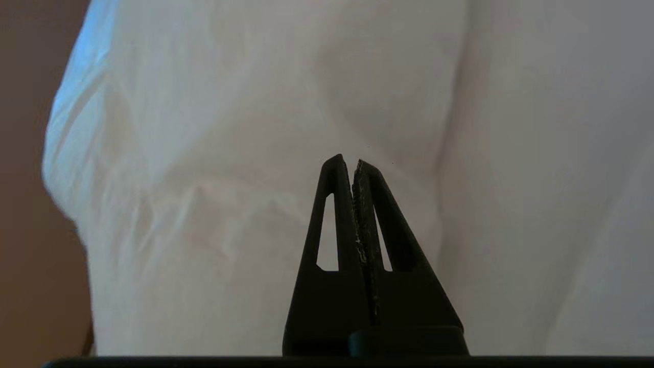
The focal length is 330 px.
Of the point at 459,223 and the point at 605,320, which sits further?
the point at 459,223

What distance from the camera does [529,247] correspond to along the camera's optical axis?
0.553 ft

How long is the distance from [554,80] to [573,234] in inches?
3.37

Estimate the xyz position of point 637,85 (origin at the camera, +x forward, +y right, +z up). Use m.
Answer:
(0.154, 0.146, 0.048)

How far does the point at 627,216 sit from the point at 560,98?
6.9cm

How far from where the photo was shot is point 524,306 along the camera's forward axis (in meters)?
0.164

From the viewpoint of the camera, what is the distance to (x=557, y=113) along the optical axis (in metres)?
0.175

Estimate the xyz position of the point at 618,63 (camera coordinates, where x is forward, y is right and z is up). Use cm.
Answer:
(16.2, 14.4, 6.1)

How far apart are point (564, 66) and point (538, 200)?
0.076m

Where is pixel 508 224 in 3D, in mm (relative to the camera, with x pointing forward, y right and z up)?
(178, 97, -20)

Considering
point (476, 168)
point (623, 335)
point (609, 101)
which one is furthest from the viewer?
point (476, 168)

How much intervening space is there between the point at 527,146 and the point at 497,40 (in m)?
0.074

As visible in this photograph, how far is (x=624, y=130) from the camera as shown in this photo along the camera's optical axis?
153 mm

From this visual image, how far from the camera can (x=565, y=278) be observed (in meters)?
0.154

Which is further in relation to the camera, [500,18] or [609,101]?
[500,18]

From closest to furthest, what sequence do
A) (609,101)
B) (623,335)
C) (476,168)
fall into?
1. (623,335)
2. (609,101)
3. (476,168)

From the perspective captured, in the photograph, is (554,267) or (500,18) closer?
(554,267)

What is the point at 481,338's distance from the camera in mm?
176

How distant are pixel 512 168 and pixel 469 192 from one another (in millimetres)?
26

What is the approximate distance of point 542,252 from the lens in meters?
0.164

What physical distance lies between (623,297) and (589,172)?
0.188ft

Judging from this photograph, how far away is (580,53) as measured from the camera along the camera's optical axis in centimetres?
17.4

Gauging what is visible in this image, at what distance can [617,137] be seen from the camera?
0.153m
